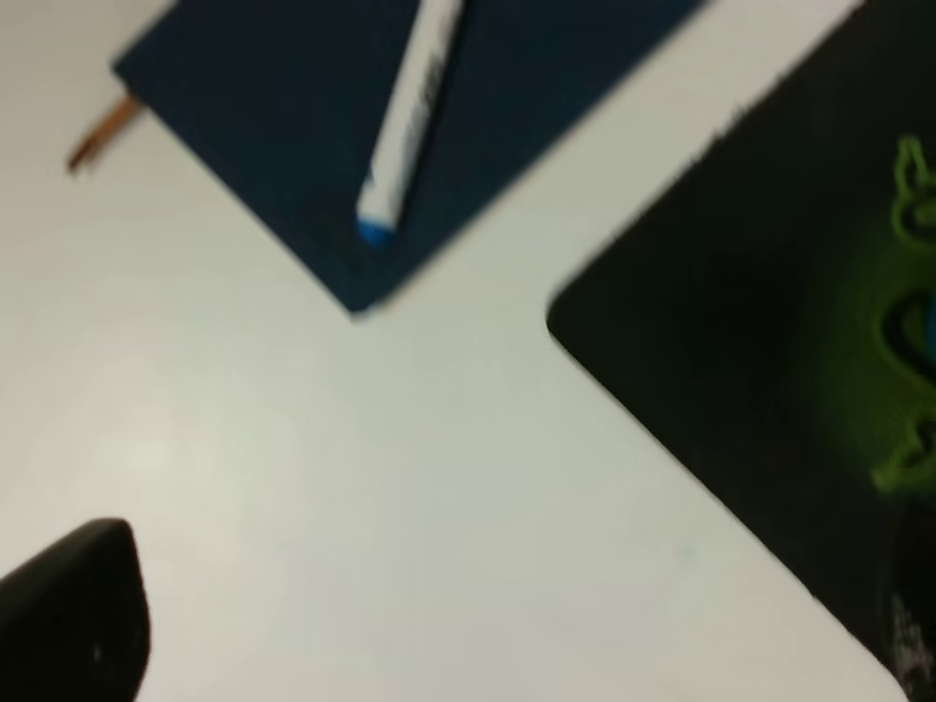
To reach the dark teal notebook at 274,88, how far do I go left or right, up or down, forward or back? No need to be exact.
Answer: Left 3 inches / up 1 inch / forward 11 inches.
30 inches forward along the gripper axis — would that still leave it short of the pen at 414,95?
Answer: No.
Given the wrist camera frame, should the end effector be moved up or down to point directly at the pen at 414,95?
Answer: Up.
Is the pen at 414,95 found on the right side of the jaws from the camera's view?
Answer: No.
